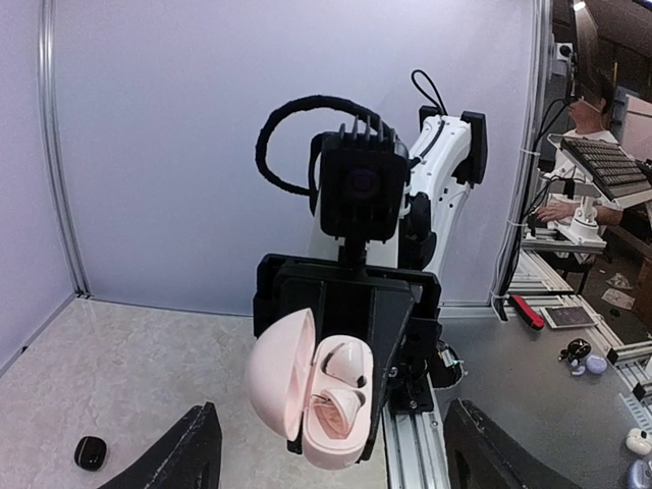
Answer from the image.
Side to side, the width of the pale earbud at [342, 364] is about 1.3 centimeters.
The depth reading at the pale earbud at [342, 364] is 11.6 centimeters.
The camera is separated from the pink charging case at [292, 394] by 9.8 centimeters.
